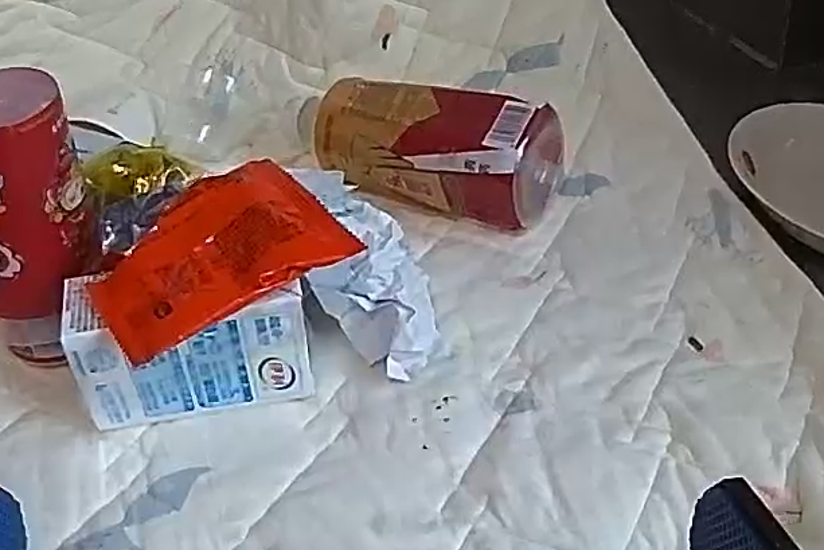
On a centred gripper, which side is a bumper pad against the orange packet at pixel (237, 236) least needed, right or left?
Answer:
right
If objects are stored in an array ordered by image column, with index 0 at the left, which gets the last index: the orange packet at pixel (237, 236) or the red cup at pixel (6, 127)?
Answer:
the orange packet
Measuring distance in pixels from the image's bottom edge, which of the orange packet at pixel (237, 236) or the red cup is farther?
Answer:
the red cup
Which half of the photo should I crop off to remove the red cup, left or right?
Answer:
left
